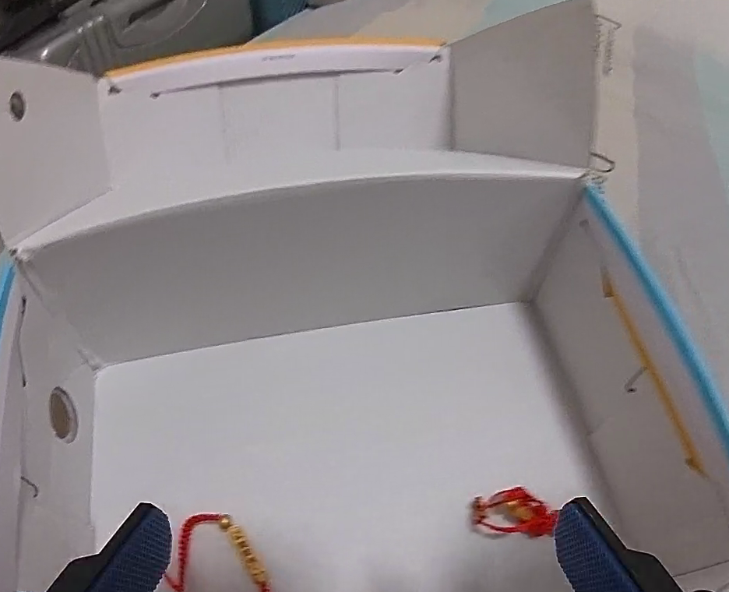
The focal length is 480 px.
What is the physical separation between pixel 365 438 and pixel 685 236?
16.48 inches

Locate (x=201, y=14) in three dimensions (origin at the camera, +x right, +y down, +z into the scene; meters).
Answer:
(-0.253, -0.464, 0.645)

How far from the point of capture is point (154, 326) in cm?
28.6

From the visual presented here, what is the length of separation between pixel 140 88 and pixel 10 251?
9.84 inches

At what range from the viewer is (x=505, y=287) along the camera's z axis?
1.094 feet

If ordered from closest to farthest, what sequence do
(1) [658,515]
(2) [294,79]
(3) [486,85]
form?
1. (1) [658,515]
2. (3) [486,85]
3. (2) [294,79]

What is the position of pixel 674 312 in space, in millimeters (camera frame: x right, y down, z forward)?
(155, 2, 205)

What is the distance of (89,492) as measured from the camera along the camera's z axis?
0.24m

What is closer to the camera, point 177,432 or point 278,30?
point 177,432

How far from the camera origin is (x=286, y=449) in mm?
273

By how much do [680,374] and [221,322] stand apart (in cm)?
26.9

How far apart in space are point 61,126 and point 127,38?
1.137 ft

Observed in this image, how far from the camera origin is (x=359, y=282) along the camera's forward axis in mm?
302

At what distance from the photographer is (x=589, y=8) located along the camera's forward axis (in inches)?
9.19

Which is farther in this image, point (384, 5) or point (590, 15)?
point (384, 5)

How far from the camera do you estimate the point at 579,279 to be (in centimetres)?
28.5

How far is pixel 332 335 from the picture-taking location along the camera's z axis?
325mm

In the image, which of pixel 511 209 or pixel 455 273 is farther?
pixel 455 273

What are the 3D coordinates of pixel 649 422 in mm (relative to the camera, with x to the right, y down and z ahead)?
(157, 63, 222)

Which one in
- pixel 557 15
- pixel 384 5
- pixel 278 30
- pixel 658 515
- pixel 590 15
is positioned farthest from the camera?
pixel 384 5

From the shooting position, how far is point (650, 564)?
0.07 meters

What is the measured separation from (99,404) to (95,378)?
2.1cm

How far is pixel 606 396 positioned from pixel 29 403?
332 mm
